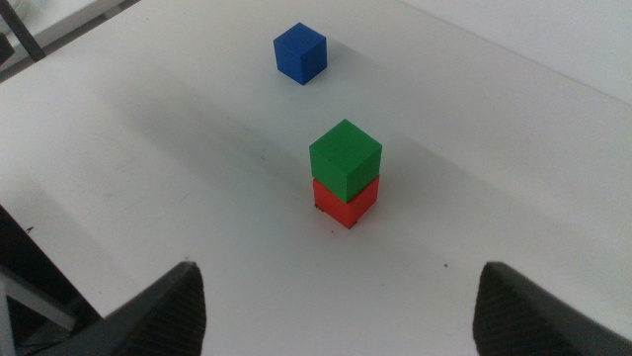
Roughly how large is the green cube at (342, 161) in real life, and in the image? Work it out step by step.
Actual span ≈ 6.6 cm
Edges: (321, 183), (369, 135)
Apparent span = √((369 − 321)² + (183 − 135)²) = 68 px
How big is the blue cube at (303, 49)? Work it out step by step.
Actual span ≈ 7.5 cm
Edges: (279, 69), (323, 35)
Apparent span = √((323 − 279)² + (69 − 35)²) = 56 px
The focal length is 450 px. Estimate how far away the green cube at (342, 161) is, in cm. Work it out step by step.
Distance = focal length × actual span ÷ apparent span = 450 × 6.6 ÷ 68 = 43.7 cm
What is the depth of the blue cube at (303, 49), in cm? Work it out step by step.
Distance = focal length × actual span ÷ apparent span = 450 × 7.5 ÷ 56 = 60.3 cm
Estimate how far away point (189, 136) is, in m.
0.558
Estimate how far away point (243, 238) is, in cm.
47.6
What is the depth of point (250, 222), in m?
0.487
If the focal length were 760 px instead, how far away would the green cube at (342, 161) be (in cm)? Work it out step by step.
Distance = focal length × actual span ÷ apparent span = 760 × 6.6 ÷ 68 = 73.8 cm
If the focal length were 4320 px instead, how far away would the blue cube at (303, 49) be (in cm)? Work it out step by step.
Distance = focal length × actual span ÷ apparent span = 4320 × 7.5 ÷ 56 = 578.6 cm
